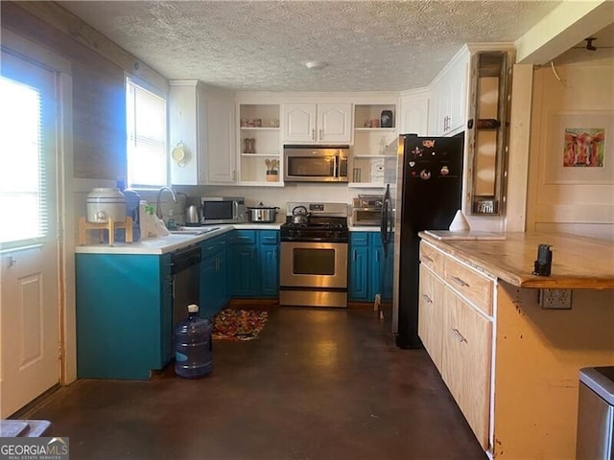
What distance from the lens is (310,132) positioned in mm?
4969

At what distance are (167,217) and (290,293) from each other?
1494mm

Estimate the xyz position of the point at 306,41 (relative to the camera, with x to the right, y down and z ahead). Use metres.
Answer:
(0.00, -1.36, 3.23)

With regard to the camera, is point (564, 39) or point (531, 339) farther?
point (564, 39)

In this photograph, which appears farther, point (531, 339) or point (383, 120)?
point (383, 120)

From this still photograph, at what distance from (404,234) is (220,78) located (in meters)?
2.37

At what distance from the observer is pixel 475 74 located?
10.9 feet

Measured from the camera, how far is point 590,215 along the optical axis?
11.2ft

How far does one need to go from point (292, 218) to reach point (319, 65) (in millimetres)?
1850

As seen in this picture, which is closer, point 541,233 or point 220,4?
point 220,4

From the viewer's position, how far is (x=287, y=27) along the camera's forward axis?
9.66 ft

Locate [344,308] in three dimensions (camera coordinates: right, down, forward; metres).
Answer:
(0.40, 0.83, 4.76)

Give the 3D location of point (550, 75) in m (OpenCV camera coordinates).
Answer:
(1.82, -1.16, 3.34)

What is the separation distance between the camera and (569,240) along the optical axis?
8.79 feet

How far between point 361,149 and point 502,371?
3.69 meters

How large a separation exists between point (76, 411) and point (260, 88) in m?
3.49

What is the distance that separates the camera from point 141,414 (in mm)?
2467

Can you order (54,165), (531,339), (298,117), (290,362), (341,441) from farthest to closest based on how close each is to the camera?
(298,117) > (290,362) > (54,165) > (341,441) > (531,339)

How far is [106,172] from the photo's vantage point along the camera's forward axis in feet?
10.4

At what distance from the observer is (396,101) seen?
4.89 meters

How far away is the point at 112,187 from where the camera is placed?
10.6 feet

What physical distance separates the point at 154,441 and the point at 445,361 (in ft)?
5.31

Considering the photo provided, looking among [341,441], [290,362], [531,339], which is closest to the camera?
[531,339]
